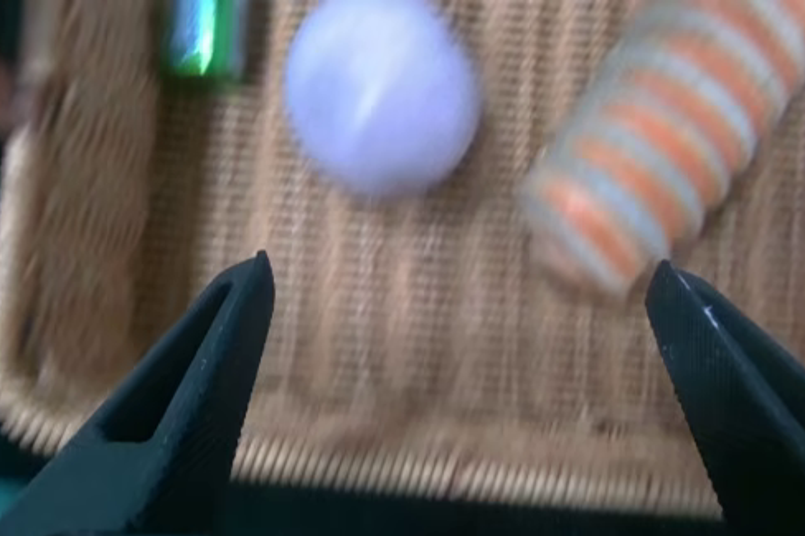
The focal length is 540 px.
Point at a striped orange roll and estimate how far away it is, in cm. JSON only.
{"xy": [672, 139], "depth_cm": 18.1}
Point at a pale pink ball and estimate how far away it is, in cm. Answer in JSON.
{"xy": [380, 94], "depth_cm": 17.3}
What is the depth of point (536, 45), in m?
0.221
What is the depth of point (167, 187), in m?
0.212
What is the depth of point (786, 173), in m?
0.225
